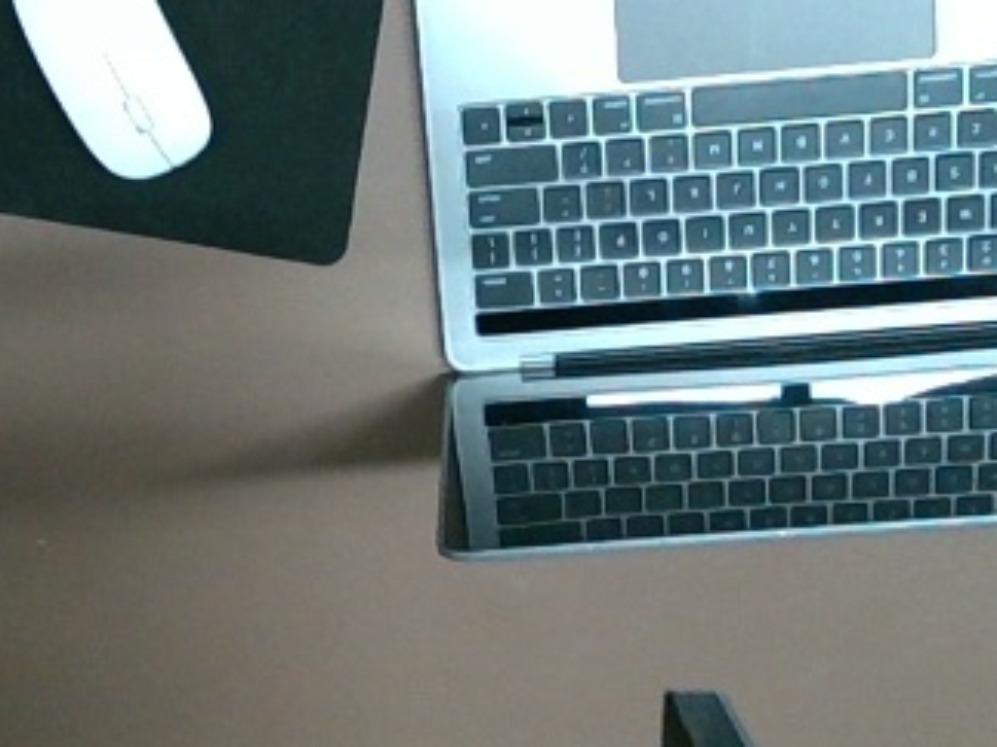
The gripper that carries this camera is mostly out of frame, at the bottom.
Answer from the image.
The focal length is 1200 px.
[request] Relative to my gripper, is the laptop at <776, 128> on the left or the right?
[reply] right
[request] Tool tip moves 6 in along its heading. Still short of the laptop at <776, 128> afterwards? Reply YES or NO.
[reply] YES
